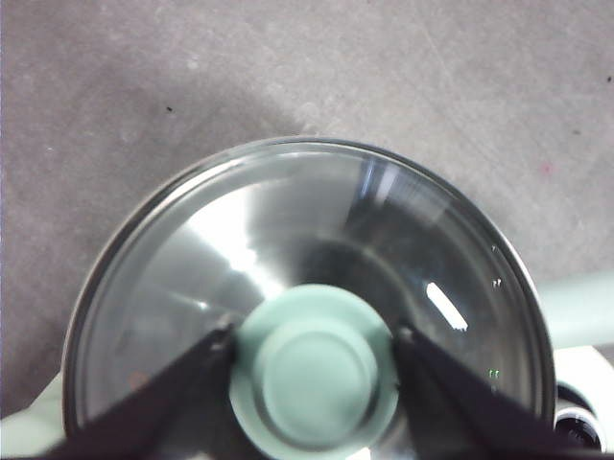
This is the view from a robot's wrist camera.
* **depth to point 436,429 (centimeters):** 8.7
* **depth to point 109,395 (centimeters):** 14.8
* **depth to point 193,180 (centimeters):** 15.9
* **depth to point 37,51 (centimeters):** 31.9
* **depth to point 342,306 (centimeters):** 12.2
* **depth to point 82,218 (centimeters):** 29.5
